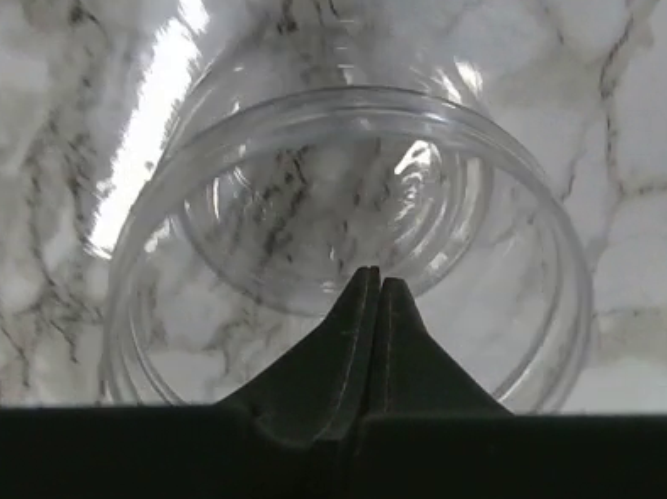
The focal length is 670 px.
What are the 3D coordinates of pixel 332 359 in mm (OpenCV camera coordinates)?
(0, 15, 96)

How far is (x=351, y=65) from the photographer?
0.151 m

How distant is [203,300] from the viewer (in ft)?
0.596

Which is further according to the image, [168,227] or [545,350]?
[545,350]

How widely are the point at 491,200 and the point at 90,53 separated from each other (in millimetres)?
101

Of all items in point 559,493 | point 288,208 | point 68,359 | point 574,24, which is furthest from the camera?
point 68,359

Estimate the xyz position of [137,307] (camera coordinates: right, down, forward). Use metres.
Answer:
(-0.051, 0.015, 0.182)

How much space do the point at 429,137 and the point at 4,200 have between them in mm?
102

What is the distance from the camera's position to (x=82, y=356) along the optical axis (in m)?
0.190

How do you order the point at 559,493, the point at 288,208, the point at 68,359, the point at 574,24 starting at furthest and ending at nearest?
1. the point at 68,359
2. the point at 288,208
3. the point at 574,24
4. the point at 559,493

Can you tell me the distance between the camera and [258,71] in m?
0.151

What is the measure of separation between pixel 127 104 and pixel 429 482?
0.140 meters

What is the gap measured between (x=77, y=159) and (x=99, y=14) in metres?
0.035

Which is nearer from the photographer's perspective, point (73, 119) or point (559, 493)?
point (559, 493)

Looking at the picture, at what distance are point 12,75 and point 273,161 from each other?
0.059 m

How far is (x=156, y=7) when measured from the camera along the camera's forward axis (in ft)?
0.471

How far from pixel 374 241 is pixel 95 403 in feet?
0.320

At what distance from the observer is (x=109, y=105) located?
154 millimetres

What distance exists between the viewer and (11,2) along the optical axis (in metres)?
0.143

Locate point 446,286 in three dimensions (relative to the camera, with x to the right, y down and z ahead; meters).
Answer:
(0.031, 0.010, 0.182)

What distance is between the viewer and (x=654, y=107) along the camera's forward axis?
0.515 ft

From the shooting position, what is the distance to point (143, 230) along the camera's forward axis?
17.1cm

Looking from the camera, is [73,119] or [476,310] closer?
[73,119]
